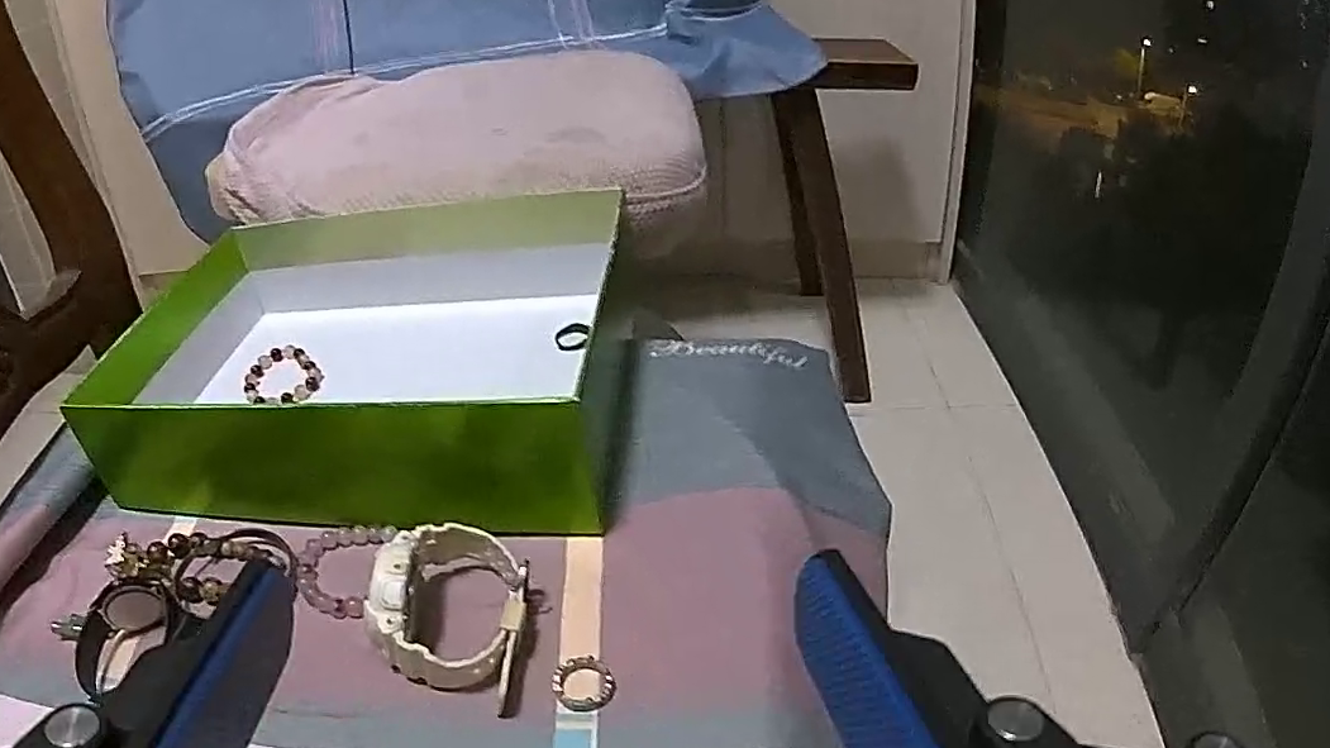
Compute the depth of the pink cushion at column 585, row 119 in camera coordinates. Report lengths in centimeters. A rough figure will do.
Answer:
From the lens, the pink cushion at column 585, row 119 is about 57 centimeters away.
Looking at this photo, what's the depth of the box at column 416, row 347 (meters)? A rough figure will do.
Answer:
From the viewpoint of this photo, the box at column 416, row 347 is 0.47 meters away.
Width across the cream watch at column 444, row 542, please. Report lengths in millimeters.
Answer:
The real width of the cream watch at column 444, row 542 is roughly 58 millimeters.
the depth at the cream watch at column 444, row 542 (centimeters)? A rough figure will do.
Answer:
Relative to the camera, the cream watch at column 444, row 542 sits at a depth of 31 centimeters.
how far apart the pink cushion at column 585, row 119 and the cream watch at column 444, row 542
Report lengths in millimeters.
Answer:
The segment joining the pink cushion at column 585, row 119 and the cream watch at column 444, row 542 has a length of 370 millimeters.
